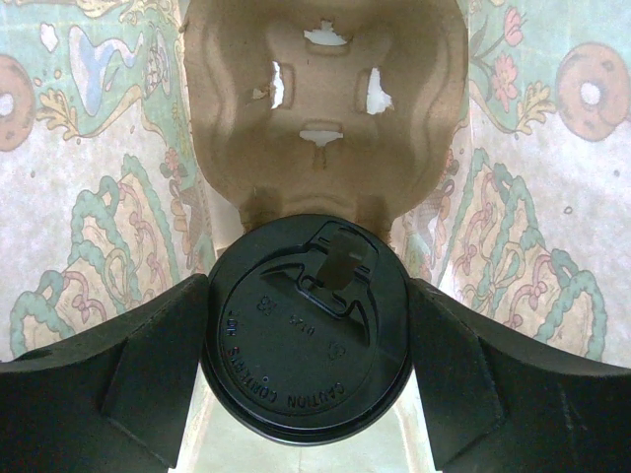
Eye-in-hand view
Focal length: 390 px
the round black lid at 306,360 width across: 0.070 m
camera depth of the round black lid at 306,360: 0.139 m
